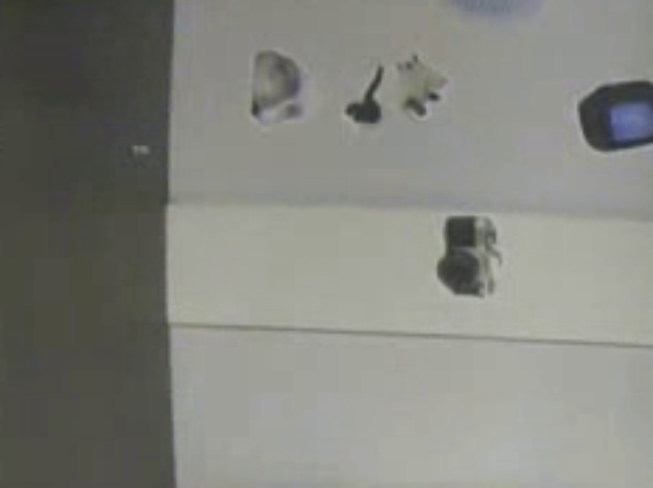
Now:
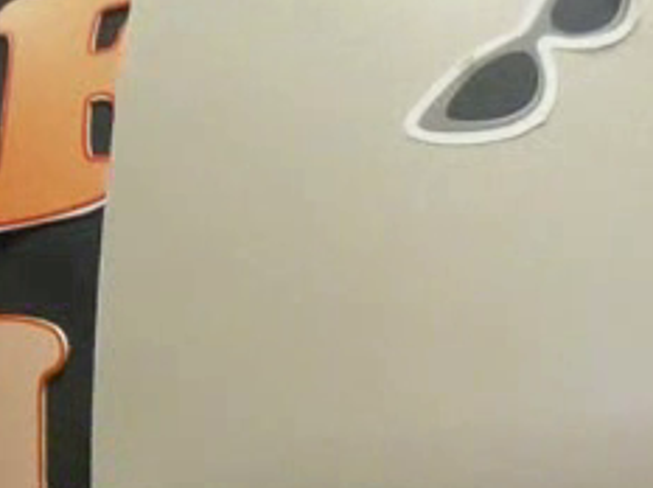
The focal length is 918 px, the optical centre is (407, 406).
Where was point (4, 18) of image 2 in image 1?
out of view
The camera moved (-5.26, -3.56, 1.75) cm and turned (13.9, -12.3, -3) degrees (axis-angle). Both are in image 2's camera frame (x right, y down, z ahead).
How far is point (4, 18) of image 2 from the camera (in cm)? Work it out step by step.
In image 1: out of view, so can't triangulate
Depth by eye ≈ 76.8 cm
